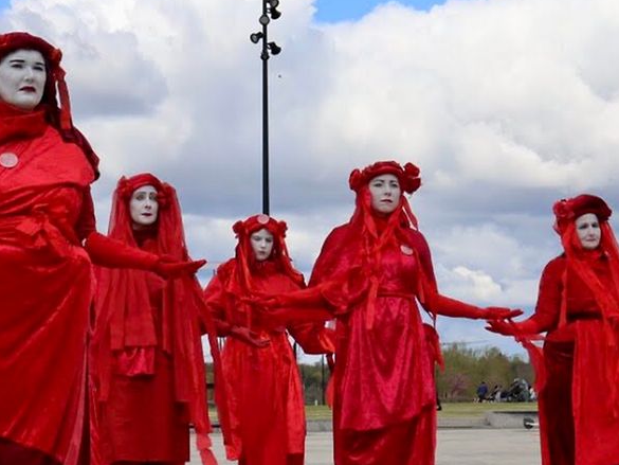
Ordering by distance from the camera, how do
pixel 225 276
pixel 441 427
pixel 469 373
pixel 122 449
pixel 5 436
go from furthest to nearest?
1. pixel 469 373
2. pixel 441 427
3. pixel 225 276
4. pixel 122 449
5. pixel 5 436

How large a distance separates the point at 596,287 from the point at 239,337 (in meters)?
2.87

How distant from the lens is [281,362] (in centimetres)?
1123

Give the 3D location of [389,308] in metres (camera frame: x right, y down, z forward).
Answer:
(0.50, 0.47, 9.47)

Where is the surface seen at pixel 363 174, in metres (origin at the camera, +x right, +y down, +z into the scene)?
(0.35, -0.38, 9.98)

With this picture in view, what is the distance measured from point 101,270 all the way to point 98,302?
0.96ft

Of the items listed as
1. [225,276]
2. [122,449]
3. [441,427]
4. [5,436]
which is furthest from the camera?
[441,427]

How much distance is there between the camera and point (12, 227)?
6484 mm

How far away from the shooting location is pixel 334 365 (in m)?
9.76

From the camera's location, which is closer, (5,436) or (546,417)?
(5,436)

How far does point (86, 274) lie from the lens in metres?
6.71

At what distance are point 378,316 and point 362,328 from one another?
0.13 meters

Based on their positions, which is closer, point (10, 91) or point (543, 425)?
point (10, 91)

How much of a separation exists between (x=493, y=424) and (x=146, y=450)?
1131 inches

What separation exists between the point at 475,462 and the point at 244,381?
1053cm

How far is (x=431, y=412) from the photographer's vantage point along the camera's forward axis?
929 centimetres

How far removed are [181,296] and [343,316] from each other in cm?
104

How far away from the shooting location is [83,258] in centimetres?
668

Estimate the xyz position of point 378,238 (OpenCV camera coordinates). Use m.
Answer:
(0.43, 0.04, 9.70)

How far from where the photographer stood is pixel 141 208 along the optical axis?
975cm

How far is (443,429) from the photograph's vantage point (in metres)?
35.1

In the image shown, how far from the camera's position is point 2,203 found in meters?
6.50

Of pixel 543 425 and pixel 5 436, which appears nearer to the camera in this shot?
pixel 5 436
